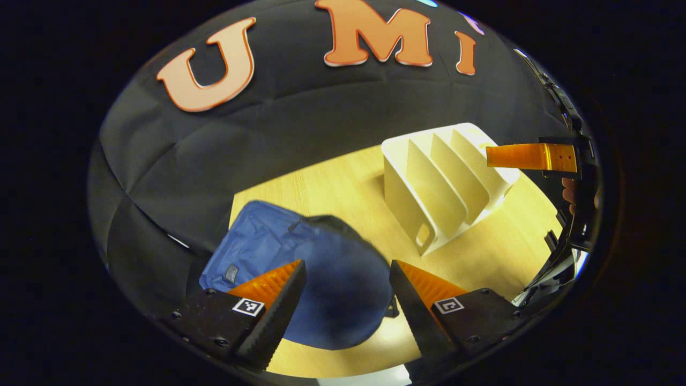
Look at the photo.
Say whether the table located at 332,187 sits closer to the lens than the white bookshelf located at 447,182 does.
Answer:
no
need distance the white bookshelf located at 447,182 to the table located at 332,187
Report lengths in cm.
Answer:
~35.9 cm
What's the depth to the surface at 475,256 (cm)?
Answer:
~30.7 cm
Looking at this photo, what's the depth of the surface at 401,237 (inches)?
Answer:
~15.5 in
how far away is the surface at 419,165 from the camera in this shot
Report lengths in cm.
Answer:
~37.1 cm
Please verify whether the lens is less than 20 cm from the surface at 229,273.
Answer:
no
